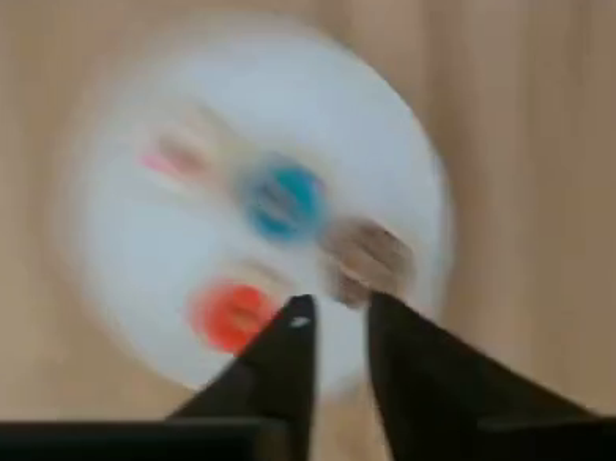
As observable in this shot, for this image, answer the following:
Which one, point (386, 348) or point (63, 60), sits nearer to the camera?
point (386, 348)

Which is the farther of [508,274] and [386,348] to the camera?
[508,274]

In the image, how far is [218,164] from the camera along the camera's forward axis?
25.8 cm

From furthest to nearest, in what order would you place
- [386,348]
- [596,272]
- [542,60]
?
[596,272] > [542,60] > [386,348]

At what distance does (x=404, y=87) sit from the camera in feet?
0.802

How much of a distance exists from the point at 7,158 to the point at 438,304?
249mm

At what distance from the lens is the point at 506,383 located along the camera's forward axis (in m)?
0.068

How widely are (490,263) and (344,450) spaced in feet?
0.473

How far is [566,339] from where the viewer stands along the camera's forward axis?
277 mm

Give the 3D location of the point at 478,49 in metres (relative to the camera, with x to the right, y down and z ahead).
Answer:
(0.079, -0.084, 0.237)

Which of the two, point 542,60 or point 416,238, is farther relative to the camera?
point 416,238

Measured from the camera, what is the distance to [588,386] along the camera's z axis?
285 millimetres

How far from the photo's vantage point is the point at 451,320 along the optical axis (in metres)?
0.280

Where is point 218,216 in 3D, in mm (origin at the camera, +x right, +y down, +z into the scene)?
(-47, -8, 265)

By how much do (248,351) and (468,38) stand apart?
0.209 metres

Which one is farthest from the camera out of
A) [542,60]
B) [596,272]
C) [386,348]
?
[596,272]

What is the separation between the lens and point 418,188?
0.258 m

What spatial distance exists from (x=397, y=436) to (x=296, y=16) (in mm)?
205

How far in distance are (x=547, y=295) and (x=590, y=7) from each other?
14.0cm

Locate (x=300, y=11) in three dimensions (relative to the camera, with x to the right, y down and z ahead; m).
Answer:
(-0.004, -0.103, 0.238)

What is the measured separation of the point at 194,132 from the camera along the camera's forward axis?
254 millimetres

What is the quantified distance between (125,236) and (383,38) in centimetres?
16.7

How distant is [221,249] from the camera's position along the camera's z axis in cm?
27.0
